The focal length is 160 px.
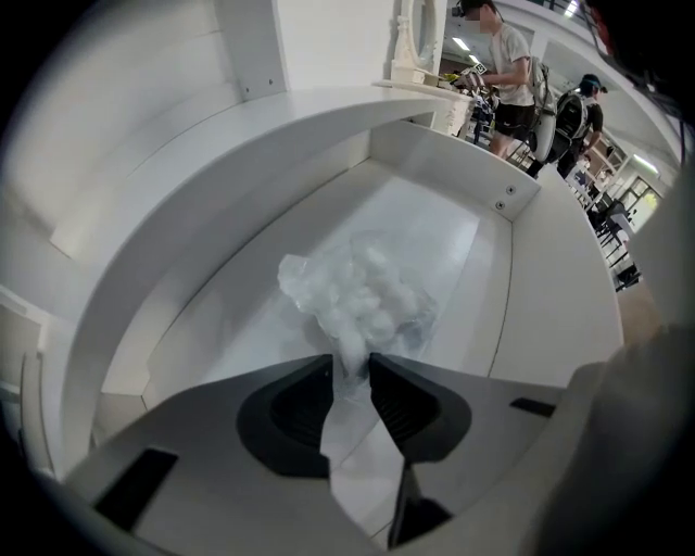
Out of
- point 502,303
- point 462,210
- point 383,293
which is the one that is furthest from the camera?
point 462,210

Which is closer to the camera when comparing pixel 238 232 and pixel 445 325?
pixel 445 325

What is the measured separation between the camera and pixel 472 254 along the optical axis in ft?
0.555

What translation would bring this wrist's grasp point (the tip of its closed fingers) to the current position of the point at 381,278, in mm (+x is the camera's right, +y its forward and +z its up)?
(16, 11, 52)

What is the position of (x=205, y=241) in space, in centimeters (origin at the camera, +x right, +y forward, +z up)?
(-14.6, 13.2, 3.6)

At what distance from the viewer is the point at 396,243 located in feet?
0.548

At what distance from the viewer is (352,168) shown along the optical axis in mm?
246

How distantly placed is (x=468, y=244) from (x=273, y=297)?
0.218m

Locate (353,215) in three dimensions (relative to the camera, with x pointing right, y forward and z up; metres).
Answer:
(0.004, 0.188, 0.073)

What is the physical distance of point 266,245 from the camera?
17.0cm

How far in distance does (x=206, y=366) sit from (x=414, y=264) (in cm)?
22.3

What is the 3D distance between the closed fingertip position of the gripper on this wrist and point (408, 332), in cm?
3.8

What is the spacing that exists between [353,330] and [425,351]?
0.220 feet

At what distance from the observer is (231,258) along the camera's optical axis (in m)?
0.164

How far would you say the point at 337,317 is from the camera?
0.111 metres

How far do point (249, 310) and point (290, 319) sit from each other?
0.044m

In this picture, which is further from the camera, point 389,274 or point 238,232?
point 238,232

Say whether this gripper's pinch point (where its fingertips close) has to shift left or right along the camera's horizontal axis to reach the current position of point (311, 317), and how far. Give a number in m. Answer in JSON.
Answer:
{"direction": "left", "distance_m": 0.041}

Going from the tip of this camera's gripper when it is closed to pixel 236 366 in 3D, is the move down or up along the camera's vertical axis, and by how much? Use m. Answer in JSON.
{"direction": "down", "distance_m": 0.024}

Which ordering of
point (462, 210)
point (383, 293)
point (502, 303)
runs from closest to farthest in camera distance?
point (383, 293)
point (502, 303)
point (462, 210)

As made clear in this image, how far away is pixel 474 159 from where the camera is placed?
6.84 inches

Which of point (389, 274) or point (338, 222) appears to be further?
point (338, 222)

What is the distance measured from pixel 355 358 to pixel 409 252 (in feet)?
0.380

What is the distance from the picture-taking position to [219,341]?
12.4 cm

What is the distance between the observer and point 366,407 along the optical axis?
11.4 centimetres

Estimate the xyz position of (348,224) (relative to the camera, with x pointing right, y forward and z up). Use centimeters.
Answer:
(-0.3, 18.1, 6.0)

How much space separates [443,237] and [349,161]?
191mm
